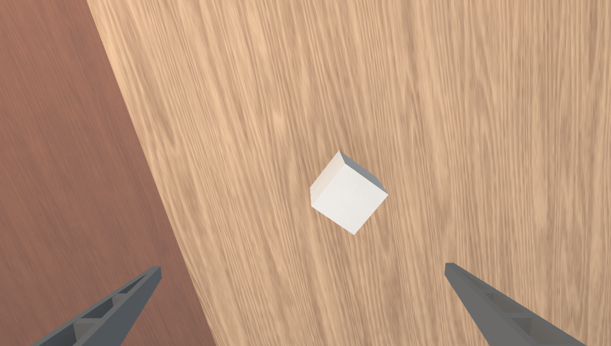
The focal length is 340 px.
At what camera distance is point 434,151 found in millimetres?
273

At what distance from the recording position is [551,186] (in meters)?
0.283

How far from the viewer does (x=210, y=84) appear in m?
0.256

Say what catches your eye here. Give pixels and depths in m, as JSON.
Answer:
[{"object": "cube", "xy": [346, 193], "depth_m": 0.241}]

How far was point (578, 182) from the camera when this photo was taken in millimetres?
282

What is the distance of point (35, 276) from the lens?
1328 millimetres

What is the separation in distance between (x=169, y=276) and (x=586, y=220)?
134.8cm

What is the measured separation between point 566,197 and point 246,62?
0.285 m

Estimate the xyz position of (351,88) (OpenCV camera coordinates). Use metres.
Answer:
(0.035, -0.064, 0.258)

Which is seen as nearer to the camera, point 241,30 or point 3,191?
point 241,30

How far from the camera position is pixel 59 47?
1081 millimetres

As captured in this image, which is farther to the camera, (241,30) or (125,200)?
(125,200)

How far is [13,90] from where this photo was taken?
44.04 inches

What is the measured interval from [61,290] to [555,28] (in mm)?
1690

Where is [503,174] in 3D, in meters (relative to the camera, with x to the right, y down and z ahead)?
(0.162, 0.001, 0.279)

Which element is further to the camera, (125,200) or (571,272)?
(125,200)

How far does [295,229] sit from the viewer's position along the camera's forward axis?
293mm

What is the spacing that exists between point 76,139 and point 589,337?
1380mm
